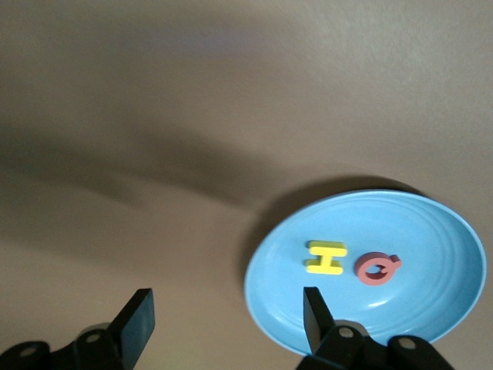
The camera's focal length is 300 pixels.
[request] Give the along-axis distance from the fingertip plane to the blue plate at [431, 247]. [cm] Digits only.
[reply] 8.7
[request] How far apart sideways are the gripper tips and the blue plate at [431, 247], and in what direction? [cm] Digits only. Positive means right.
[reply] 16.8
